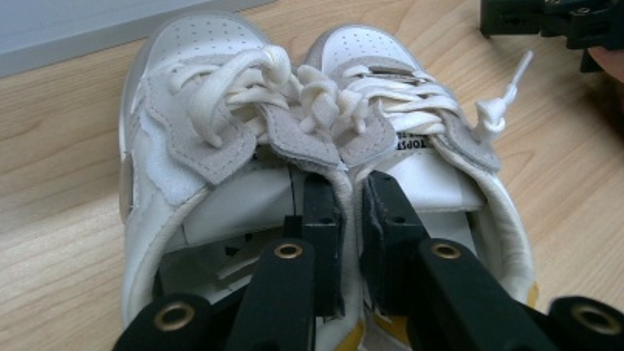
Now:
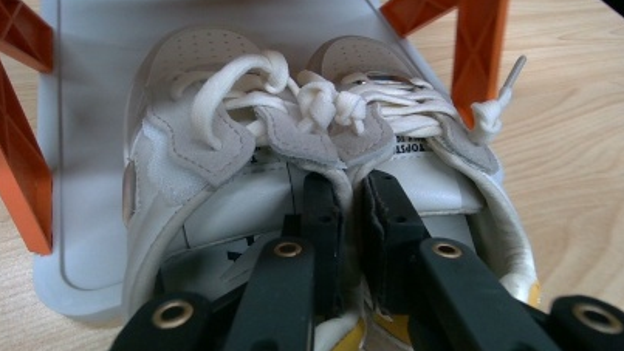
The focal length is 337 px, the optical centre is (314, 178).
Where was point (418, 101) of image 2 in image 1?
moved
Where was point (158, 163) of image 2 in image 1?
moved
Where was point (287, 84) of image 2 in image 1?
moved
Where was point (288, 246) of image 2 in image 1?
on the gripper
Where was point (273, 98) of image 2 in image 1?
moved
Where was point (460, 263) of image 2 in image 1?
on the gripper
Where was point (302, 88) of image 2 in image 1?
moved
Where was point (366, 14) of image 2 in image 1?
out of view
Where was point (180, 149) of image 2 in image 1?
moved
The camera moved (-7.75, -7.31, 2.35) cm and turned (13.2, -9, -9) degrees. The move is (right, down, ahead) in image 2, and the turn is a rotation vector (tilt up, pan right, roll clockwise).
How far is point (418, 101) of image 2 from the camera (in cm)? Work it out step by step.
Match in image 1: it moved, so can't triangulate
Depth by eye: about 12.3 cm
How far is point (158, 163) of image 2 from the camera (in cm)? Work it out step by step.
Match in image 1: it moved, so can't triangulate
Depth by eye: about 8.8 cm
